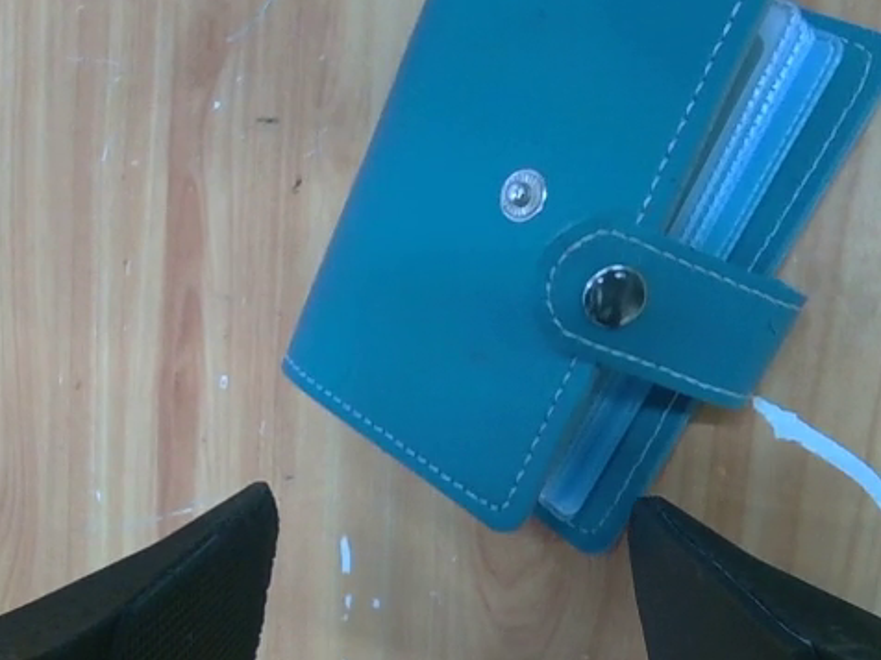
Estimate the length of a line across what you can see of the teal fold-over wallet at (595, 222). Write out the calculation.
Actual span: about 8.3 cm
Edge pixels: (374, 134), (802, 304)
Span in pixels = sqrt((802 - 374)^2 + (304 - 134)^2) = 461 px
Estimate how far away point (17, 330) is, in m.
0.23
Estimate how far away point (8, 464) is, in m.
0.24
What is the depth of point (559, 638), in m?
0.16
